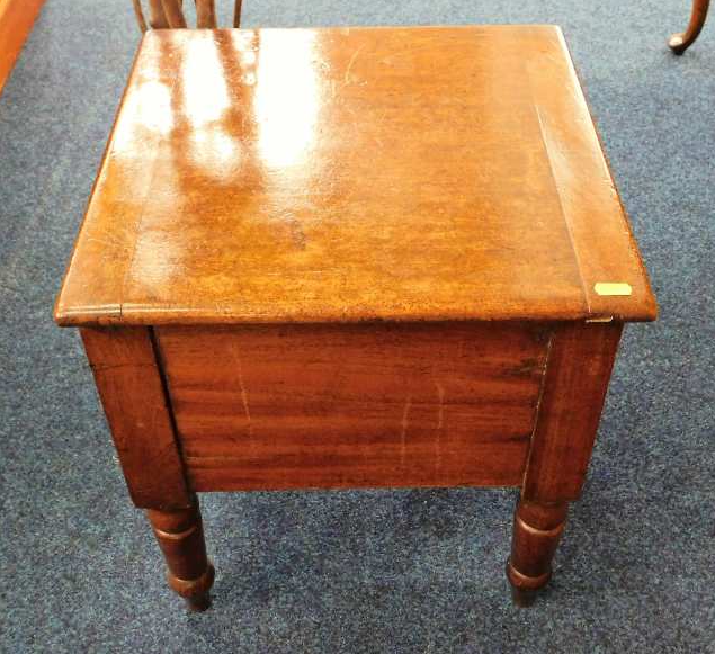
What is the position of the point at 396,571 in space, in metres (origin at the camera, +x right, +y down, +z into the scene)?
(0.05, 0.34, 1.22)

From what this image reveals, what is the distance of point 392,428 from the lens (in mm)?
939

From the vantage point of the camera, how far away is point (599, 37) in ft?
7.53

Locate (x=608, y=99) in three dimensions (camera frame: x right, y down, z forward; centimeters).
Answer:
(59, -53, 209)

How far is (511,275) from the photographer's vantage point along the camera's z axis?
0.84 m

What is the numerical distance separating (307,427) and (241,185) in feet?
0.88

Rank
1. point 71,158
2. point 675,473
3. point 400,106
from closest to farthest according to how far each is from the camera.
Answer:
point 400,106, point 675,473, point 71,158

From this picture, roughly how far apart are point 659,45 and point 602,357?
1.68 metres

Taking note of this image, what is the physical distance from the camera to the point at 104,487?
1.33 metres

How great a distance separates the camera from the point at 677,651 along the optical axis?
3.74 ft

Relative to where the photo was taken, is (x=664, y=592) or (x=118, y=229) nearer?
(x=118, y=229)

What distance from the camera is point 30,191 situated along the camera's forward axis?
1.86 meters

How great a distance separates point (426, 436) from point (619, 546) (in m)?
0.47

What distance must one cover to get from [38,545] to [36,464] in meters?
0.15

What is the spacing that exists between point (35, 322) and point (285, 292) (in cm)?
92

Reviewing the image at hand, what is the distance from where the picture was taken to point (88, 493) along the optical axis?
1.32m

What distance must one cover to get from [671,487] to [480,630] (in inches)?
14.9

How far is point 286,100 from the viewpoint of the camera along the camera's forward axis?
1.08m

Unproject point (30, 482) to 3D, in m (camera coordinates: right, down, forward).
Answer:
(-0.49, 0.23, 1.34)

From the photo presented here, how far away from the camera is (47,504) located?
1.31m

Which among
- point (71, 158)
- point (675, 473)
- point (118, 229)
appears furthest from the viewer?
point (71, 158)

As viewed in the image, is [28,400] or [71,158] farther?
[71,158]
